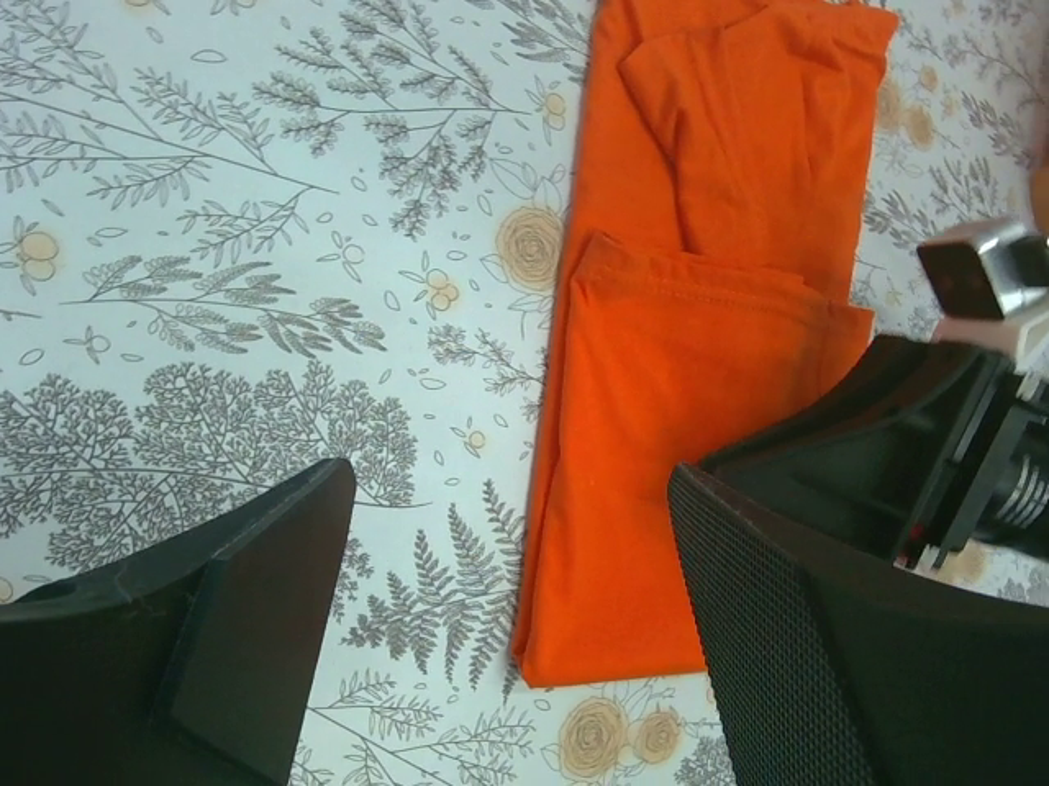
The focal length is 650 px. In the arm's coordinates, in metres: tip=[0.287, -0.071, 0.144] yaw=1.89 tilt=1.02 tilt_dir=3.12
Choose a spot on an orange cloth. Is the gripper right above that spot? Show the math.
Orange cloth: at (705, 320)
Where the gripper would land: (359, 457)
Error right in the picture ≈ 0.171 m
Error up in the picture ≈ 0.069 m
Picture right, in the arm's axes = (cos(yaw), sin(yaw)) = (cos(1.89), sin(1.89)) = (-0.314, 0.949)
Picture up, in the arm's axes = (-sin(yaw), cos(yaw)) = (-0.949, -0.314)
Move = error right * picture right + error up * picture up = 0.171 * (-0.314, 0.949) + 0.069 * (-0.949, -0.314) = (-0.119, 0.141) m
Target = tip + move = (0.287, -0.071) + (-0.119, 0.141) = (0.168, 0.070) m
Length of the move = sqrt((-0.119)^2 + 0.141^2) = 0.185 m
Lined up (within 0.02 m)? 0.185 >= 0.02, so no
